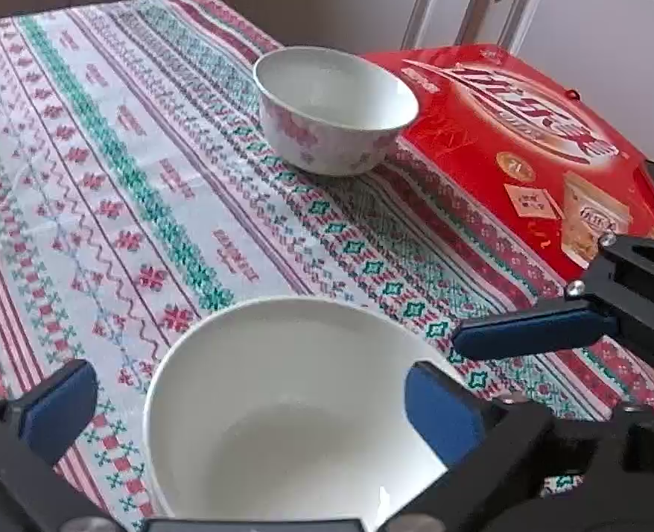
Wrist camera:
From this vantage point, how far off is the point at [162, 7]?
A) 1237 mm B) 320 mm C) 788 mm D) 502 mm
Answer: D) 502 mm
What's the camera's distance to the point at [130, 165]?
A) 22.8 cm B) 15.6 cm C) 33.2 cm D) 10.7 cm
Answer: C) 33.2 cm
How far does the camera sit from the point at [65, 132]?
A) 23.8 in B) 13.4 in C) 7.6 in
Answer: B) 13.4 in
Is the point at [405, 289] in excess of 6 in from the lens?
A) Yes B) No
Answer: A) Yes
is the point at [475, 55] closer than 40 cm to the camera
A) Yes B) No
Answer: B) No
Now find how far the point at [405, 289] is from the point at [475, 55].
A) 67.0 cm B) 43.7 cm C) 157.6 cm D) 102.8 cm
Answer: B) 43.7 cm
